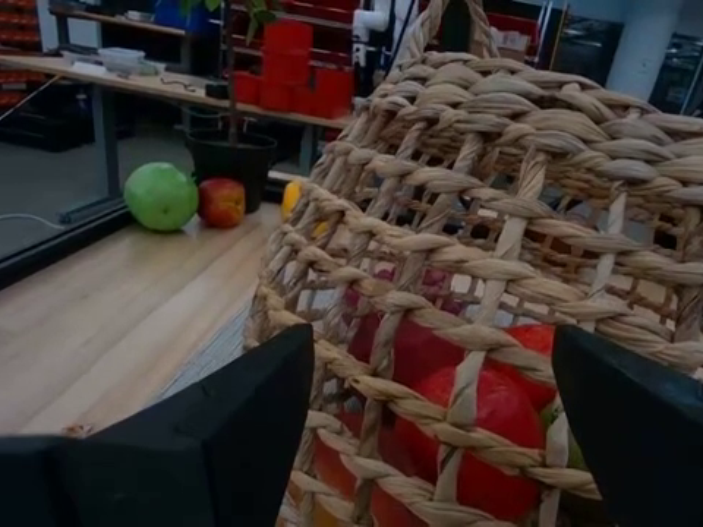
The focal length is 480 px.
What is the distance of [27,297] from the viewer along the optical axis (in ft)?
1.464

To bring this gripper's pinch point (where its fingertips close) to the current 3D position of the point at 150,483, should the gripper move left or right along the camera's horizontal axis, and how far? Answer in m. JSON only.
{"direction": "left", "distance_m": 0.042}

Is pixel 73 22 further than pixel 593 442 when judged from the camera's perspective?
Yes

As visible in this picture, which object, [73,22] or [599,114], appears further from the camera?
[73,22]

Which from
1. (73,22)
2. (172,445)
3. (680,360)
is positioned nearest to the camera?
(172,445)

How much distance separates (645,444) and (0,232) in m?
3.009

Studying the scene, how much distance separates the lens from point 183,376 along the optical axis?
14.73 inches

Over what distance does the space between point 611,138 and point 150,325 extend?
1.293 feet

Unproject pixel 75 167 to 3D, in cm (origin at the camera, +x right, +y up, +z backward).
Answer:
(-196.0, 68.5, -358.5)

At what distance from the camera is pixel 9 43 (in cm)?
348.2

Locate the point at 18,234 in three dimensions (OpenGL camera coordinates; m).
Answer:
(-1.642, 0.141, -2.508)

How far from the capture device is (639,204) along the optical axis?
0.462 feet

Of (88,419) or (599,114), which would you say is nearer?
(599,114)

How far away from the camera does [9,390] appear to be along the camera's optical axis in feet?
1.127

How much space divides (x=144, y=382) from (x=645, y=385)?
361mm

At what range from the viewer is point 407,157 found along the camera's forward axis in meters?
0.169

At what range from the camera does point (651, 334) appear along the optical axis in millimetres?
123

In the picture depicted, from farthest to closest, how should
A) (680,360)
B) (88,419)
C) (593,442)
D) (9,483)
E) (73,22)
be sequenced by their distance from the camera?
1. (73,22)
2. (88,419)
3. (680,360)
4. (593,442)
5. (9,483)

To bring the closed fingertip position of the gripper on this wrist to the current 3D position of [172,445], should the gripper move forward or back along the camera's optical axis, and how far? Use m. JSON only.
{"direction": "back", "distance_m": 0.049}

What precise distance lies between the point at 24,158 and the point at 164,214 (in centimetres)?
374.6

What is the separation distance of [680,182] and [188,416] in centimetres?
14.9

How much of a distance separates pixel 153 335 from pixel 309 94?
1.919m

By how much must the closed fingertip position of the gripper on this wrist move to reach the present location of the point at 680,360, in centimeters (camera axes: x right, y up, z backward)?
(7.0, -0.7, -1.4)

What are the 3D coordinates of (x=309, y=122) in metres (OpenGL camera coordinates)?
(-0.179, 0.625, -2.133)

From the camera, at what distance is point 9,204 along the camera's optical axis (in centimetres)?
284.2

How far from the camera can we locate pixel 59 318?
424 mm

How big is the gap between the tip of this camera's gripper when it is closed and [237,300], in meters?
0.401
